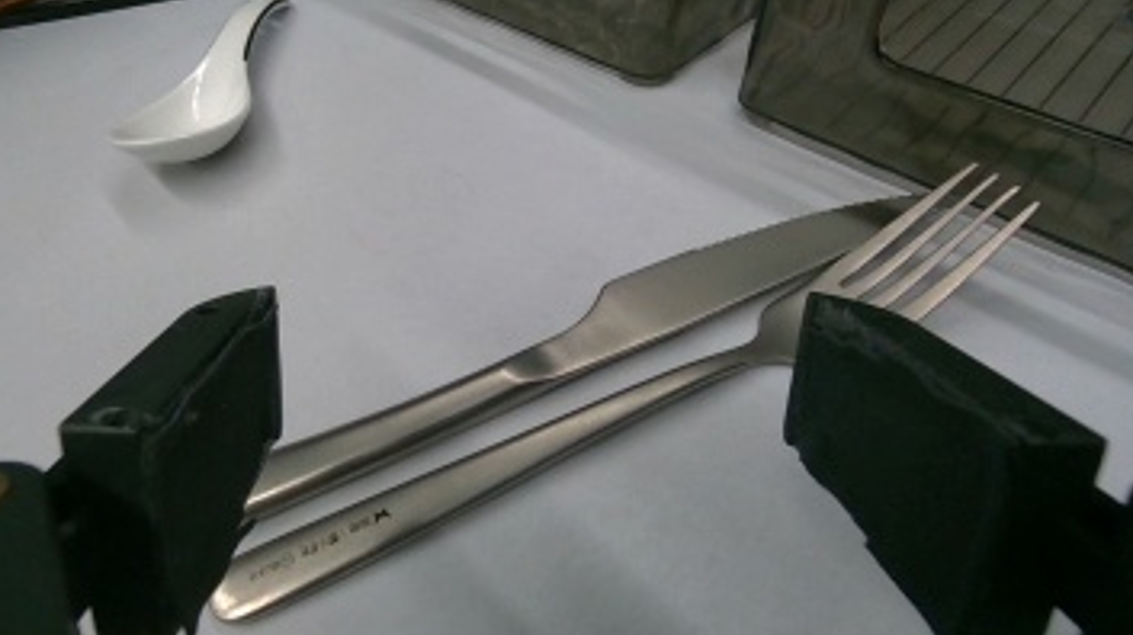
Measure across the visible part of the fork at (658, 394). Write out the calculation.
Physical size ≈ 18.4 cm
Edges: (240, 618), (988, 219)
Apparent size = √((988 − 240)² + (618 − 219)²) = 848 px
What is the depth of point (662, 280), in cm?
17.5
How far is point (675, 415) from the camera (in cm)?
15.2
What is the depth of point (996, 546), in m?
0.06
